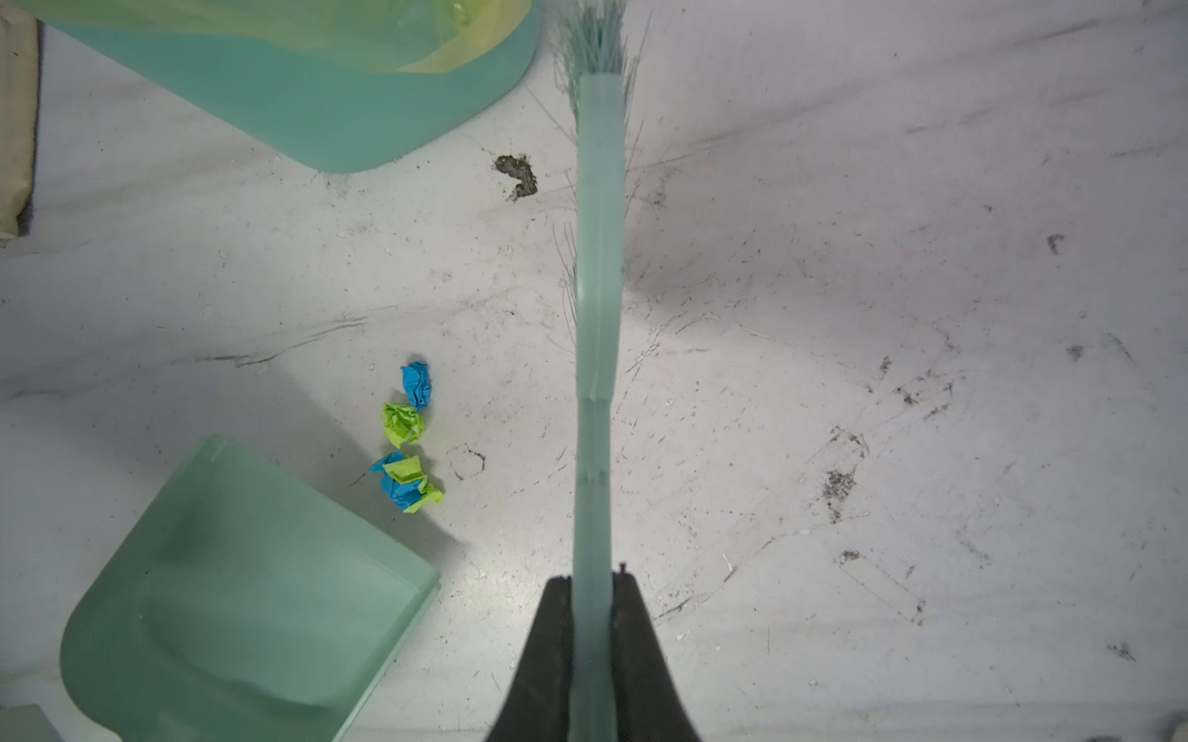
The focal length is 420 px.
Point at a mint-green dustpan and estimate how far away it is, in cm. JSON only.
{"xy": [249, 611], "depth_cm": 22.3}
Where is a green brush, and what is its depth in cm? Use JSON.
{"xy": [600, 297], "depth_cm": 8.7}
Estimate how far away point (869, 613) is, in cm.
22.8
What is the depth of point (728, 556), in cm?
23.7
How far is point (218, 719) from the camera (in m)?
0.221
